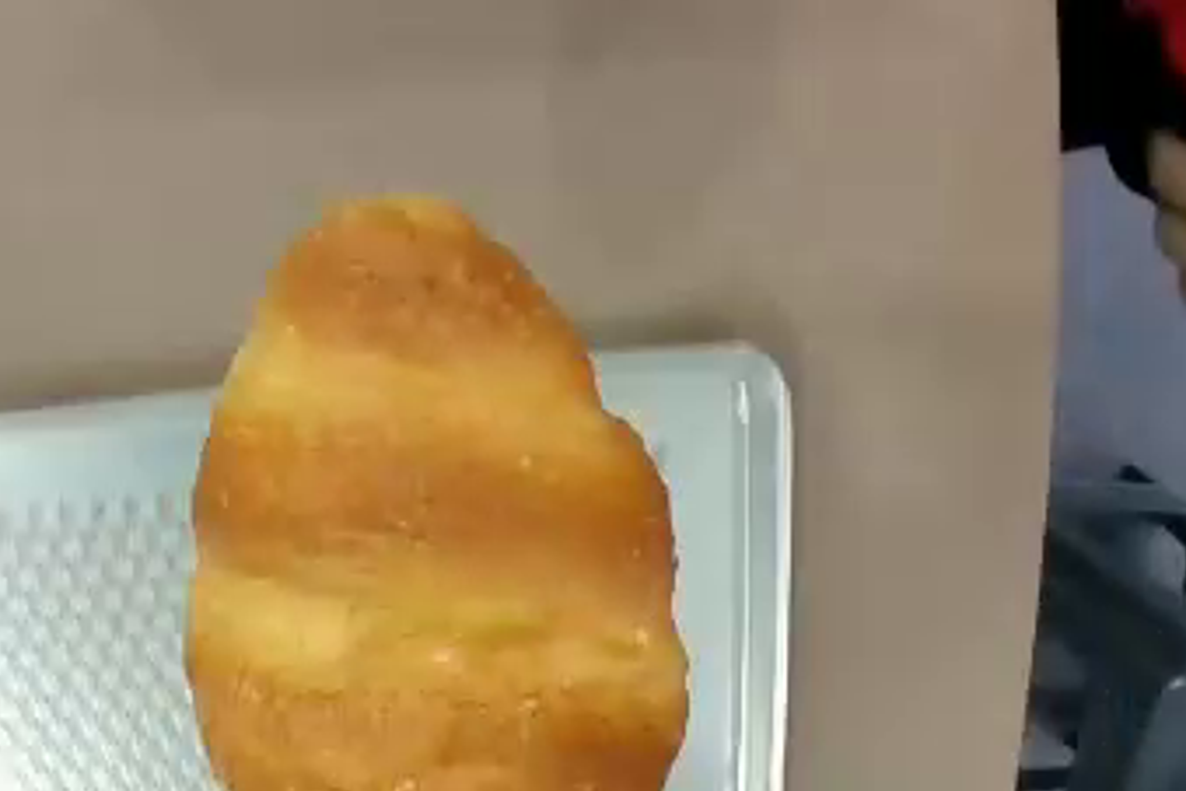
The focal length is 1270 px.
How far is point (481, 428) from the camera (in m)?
0.11
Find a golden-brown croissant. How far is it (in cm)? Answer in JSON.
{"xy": [435, 642], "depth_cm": 10.3}
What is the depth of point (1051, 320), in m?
0.31
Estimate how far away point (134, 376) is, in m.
0.29
